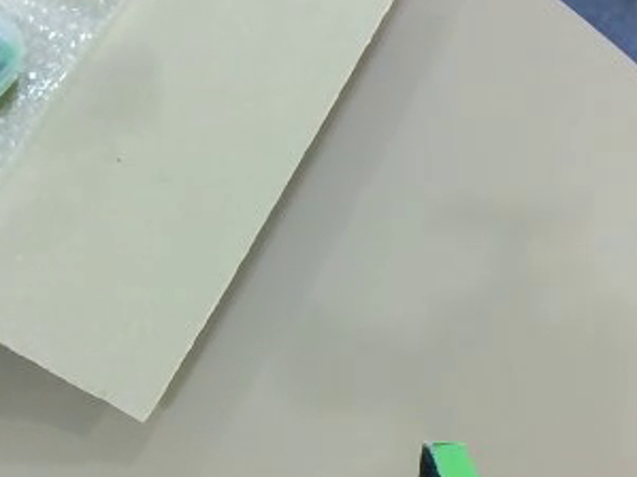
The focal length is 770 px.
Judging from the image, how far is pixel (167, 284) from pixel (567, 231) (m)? 0.264 meters.
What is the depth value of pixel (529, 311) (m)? 0.467 meters.
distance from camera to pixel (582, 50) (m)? 0.516 meters.
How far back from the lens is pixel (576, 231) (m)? 0.486 meters.
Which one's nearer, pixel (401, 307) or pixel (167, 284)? Pixel (167, 284).
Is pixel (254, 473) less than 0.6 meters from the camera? Yes.
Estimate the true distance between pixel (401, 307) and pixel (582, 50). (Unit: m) 0.233 meters.
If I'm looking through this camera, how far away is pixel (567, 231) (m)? 0.484 meters.
